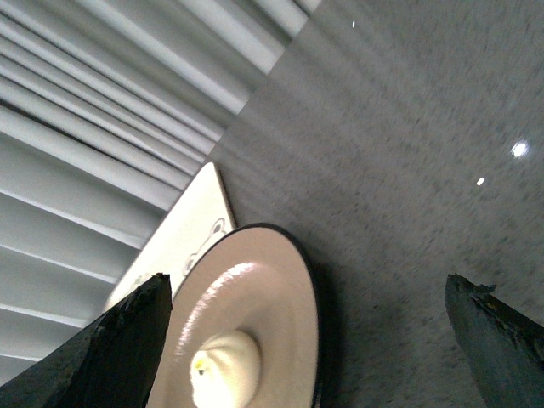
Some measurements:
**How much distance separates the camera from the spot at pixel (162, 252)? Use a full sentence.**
From the lens, the spot at pixel (162, 252) is about 615 mm away.

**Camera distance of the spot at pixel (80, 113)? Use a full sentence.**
The depth of the spot at pixel (80, 113) is 558 mm.

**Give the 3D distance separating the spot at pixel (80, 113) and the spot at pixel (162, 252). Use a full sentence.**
Taking depth into account, the spot at pixel (80, 113) and the spot at pixel (162, 252) are 272 mm apart.

